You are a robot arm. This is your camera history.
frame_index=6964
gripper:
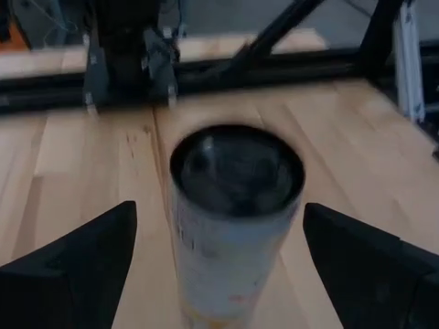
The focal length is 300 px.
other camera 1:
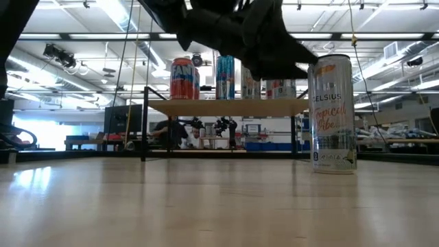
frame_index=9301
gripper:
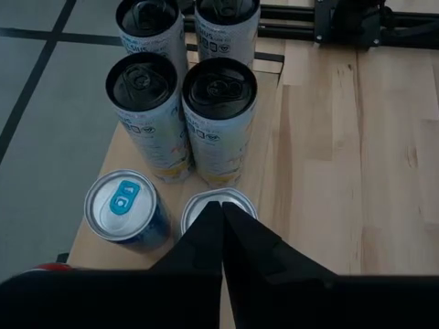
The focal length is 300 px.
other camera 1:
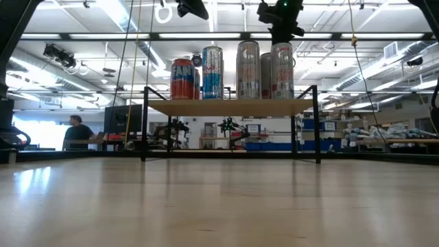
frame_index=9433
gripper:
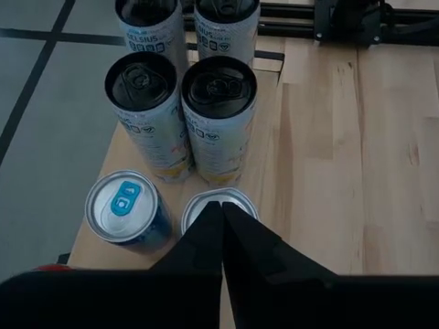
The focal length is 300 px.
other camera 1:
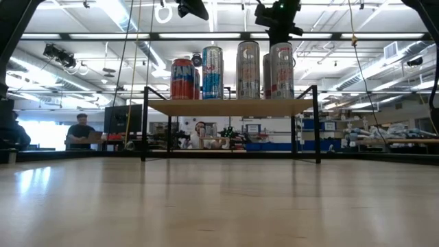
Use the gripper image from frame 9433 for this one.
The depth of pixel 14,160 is 144 cm.
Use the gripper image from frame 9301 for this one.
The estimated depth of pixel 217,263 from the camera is 6 cm.
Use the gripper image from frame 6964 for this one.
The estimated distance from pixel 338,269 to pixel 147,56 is 37 cm.
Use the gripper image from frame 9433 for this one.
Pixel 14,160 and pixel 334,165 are 156 cm apart.
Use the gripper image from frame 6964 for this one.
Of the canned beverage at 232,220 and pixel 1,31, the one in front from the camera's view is the canned beverage at 232,220.
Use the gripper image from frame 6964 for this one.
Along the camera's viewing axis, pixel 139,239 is 26 cm out.
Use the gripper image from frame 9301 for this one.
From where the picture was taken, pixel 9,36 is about 178 cm away.
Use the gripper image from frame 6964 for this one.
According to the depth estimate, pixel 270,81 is 44 cm from the camera.
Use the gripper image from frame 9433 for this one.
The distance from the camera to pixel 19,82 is 164 cm.
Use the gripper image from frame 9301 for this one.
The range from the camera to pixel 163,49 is 25 cm.
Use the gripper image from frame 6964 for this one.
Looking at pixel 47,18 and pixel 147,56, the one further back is pixel 47,18.
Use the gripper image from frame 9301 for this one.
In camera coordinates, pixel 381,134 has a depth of 54 cm.
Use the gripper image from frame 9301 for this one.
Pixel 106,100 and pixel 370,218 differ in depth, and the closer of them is pixel 370,218.
